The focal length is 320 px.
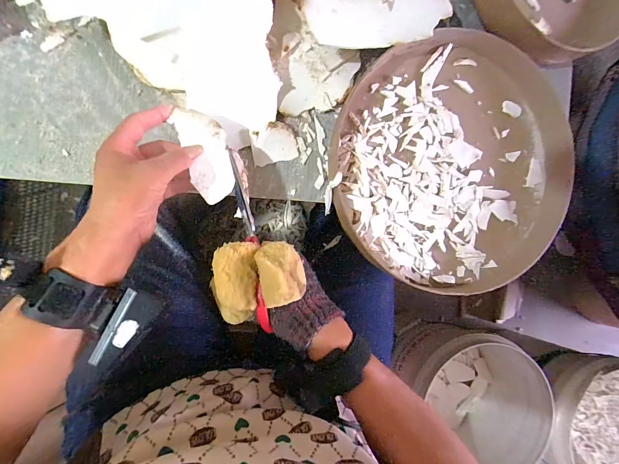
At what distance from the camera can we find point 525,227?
1.389 feet

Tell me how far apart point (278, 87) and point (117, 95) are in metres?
0.17

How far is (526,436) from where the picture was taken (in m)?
0.64

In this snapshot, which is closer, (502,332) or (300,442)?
(300,442)

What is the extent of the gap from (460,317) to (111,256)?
3.015 feet

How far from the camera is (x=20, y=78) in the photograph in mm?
331

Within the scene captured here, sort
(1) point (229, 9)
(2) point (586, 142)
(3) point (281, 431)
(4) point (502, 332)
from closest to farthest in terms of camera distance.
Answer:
(3) point (281, 431), (1) point (229, 9), (2) point (586, 142), (4) point (502, 332)

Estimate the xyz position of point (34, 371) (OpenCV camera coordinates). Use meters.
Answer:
(-0.196, 0.100, 0.230)

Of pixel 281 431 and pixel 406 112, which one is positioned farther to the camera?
pixel 406 112

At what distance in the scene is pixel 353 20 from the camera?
1.110 ft

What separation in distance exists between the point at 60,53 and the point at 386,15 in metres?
0.35

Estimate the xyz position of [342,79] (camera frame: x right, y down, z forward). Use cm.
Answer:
(3.9, -17.8, 37.0)

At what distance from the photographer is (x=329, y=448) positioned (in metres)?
0.22

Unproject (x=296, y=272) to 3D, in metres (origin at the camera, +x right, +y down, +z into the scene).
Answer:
(-0.011, 0.035, 0.282)

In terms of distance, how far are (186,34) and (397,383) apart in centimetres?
39.8

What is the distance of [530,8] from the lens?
1.305ft

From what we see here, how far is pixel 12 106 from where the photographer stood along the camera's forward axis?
0.33 m

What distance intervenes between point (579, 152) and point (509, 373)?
0.53 meters

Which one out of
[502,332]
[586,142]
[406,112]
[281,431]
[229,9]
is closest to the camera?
[281,431]

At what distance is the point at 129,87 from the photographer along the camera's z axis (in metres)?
0.35

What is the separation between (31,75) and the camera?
33.3 centimetres

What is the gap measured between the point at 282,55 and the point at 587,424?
88.0 centimetres

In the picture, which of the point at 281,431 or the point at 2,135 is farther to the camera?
the point at 2,135
